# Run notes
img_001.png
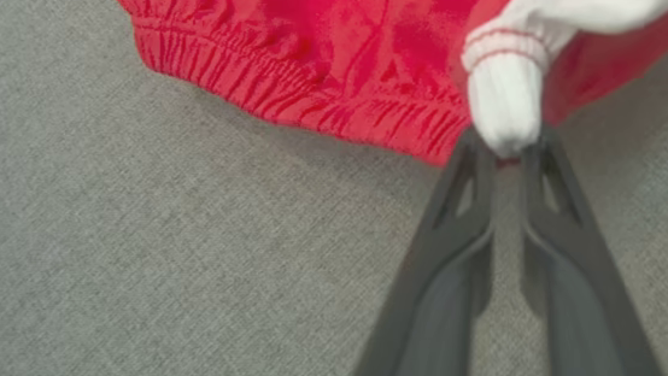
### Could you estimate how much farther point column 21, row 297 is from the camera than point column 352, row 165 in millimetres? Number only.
43

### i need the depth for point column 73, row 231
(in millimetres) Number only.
252

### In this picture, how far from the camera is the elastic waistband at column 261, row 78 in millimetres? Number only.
201

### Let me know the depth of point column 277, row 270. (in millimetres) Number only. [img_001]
212

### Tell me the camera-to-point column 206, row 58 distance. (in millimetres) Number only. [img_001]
211

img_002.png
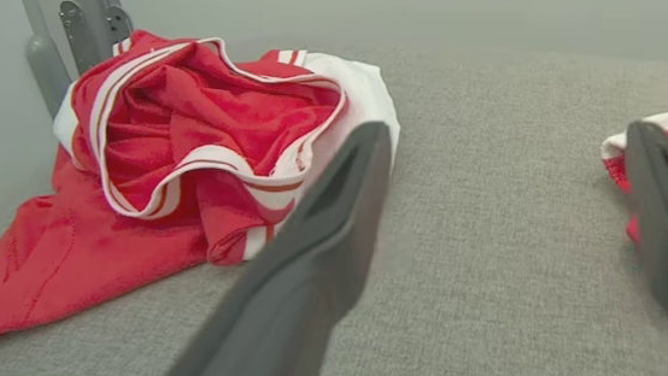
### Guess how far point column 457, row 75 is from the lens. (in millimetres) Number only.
423

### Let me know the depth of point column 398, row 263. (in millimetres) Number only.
282

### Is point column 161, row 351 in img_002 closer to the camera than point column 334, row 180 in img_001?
no

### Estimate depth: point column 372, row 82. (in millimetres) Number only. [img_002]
351

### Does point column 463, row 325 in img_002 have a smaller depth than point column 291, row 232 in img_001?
no

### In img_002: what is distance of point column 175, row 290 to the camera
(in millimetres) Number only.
294

